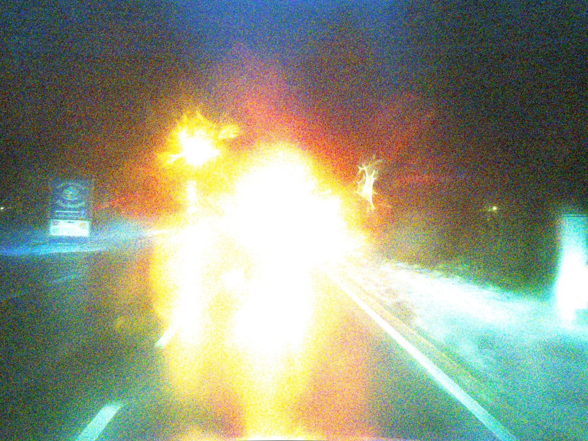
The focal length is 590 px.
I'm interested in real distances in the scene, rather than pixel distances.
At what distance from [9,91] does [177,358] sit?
50.7 m

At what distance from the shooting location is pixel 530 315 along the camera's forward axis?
8.27m

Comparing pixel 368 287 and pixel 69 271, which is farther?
pixel 69 271

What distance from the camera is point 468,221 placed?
24692mm

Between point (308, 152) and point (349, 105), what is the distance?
7353 mm

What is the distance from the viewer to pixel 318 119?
72115mm

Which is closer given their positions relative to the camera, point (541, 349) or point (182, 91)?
point (541, 349)

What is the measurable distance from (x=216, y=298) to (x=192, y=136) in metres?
34.2

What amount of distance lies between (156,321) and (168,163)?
122ft

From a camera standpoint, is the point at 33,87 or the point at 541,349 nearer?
the point at 541,349

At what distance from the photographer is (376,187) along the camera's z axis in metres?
44.0

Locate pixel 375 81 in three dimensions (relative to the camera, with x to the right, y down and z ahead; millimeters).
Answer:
(2696, -4402, 19788)

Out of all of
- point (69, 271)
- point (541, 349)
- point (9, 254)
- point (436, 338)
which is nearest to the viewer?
point (541, 349)

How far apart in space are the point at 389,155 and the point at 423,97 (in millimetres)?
22804

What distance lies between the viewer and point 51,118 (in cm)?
4592

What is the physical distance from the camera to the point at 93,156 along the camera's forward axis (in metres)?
45.0

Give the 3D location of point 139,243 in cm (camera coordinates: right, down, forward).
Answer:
(-713, 102, 2730)

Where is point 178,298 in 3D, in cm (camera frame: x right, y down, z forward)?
(-213, 137, 1090)

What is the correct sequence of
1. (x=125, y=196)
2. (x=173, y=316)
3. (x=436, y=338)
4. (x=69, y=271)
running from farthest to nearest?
(x=125, y=196) > (x=69, y=271) > (x=173, y=316) > (x=436, y=338)

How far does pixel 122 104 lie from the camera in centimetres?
4518

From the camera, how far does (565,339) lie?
5879mm

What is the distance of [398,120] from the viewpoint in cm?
1708

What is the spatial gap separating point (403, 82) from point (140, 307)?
13.0m
